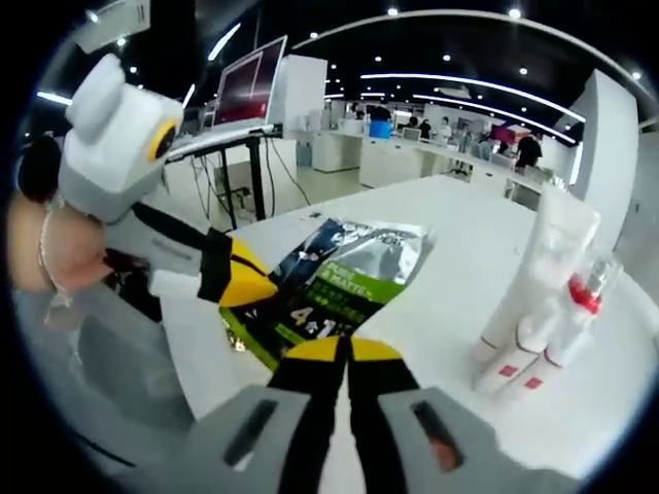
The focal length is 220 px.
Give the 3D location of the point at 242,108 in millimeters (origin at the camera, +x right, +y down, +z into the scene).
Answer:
(-265, -363, 460)

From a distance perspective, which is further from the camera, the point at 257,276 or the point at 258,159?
the point at 258,159

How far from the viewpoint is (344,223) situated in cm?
19.9

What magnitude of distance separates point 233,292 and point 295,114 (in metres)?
4.369

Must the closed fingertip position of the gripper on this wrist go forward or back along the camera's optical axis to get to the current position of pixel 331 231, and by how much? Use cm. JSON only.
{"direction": "forward", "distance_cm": 7.0}

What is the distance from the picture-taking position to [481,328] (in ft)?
0.700

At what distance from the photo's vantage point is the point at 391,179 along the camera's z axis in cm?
275.3

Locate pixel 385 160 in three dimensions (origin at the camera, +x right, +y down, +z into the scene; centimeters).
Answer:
(60.9, -109.7, 269.7)

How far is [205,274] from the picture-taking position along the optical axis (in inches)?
4.23

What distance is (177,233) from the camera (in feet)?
0.380

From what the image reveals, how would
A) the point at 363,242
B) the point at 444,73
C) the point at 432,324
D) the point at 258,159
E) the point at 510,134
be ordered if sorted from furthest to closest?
the point at 444,73 → the point at 510,134 → the point at 258,159 → the point at 432,324 → the point at 363,242

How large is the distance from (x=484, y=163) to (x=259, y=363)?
3.051m

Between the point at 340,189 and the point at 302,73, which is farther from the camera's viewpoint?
the point at 302,73

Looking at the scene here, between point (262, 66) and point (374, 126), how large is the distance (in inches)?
105.89

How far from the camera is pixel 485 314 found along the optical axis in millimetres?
233

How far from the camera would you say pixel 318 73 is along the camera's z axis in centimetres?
342.2

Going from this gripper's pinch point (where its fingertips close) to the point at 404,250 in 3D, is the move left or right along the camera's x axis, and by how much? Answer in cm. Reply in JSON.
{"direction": "right", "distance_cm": 3.5}

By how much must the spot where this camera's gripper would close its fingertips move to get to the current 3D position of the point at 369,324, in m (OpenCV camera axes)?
(0.021, 0.037, 0.100)

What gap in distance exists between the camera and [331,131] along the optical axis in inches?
130.25

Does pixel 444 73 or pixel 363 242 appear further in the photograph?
pixel 444 73

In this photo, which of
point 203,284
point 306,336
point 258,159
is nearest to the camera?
point 203,284

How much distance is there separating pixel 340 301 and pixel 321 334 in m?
0.028

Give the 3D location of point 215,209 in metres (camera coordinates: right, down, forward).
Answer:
(-1.040, -0.273, 1.579)

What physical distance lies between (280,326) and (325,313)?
33 millimetres

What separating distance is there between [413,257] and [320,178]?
3.371 meters

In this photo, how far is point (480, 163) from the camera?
2046 millimetres

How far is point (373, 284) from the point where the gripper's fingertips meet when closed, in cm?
3.4
